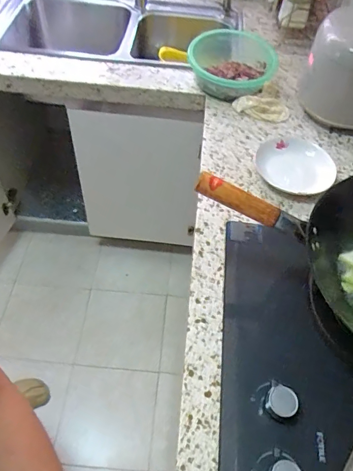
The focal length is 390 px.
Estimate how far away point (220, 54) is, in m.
0.965
